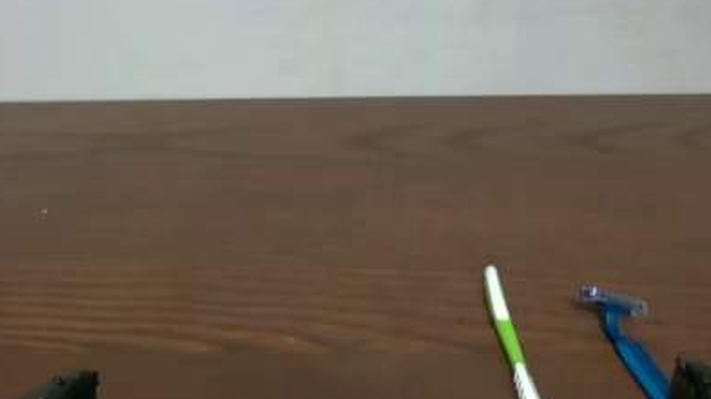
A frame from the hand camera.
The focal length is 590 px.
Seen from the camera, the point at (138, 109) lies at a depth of 0.62 metres.
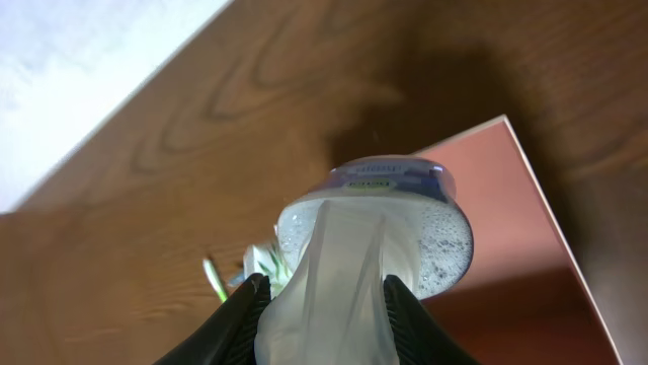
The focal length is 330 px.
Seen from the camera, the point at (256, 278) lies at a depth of 0.09 metres.
